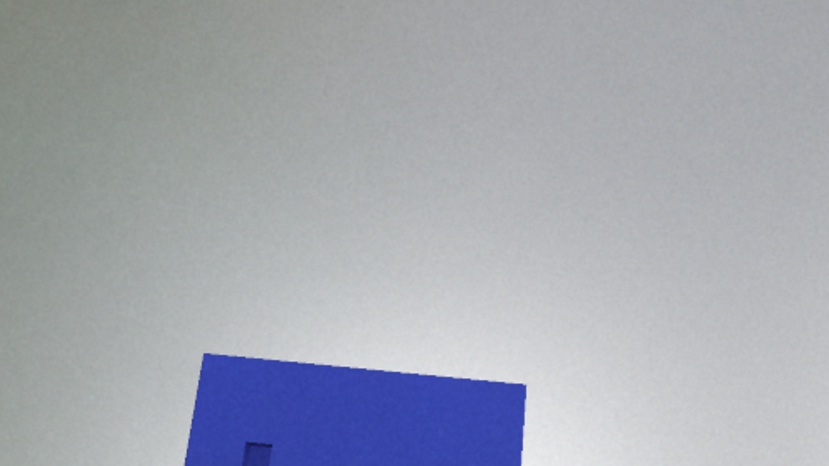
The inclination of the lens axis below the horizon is 70°.
